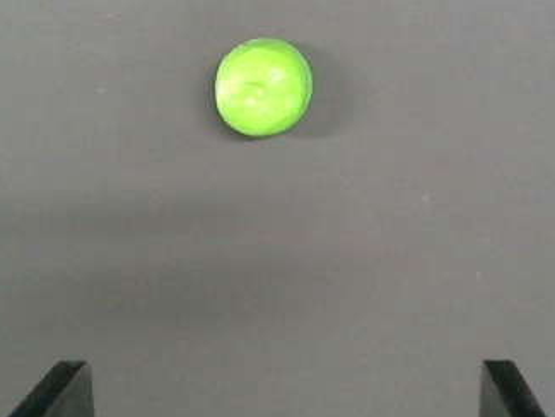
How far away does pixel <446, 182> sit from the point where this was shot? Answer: approximately 56.7 centimetres
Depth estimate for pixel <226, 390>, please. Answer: approximately 63.7 centimetres
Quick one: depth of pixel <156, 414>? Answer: approximately 64.9 centimetres
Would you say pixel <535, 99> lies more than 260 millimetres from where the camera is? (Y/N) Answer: Y
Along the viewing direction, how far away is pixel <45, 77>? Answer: approximately 56.3 centimetres
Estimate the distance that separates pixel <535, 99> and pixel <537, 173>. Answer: approximately 6.4 centimetres
